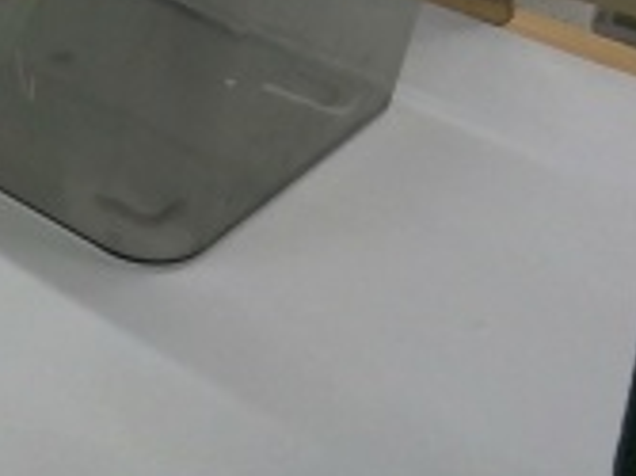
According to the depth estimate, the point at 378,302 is 25 centimetres from the camera.
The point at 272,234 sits 26 centimetres from the camera.
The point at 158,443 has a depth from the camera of 19 centimetres.
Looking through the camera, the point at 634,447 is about 10 centimetres away.
